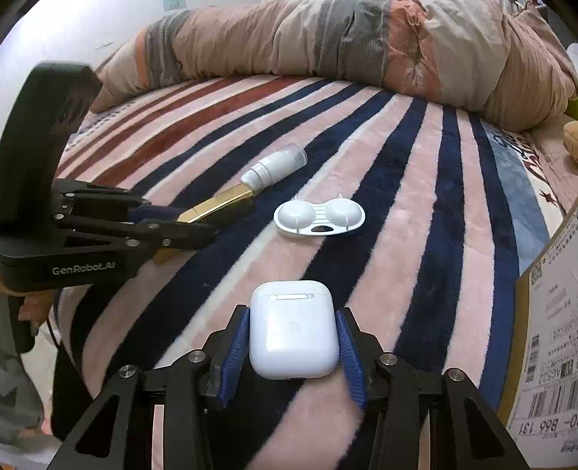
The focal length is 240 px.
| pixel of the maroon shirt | no maroon shirt visible |
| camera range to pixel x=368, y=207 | 17.6 cm |
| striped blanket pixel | x=414, y=190 |
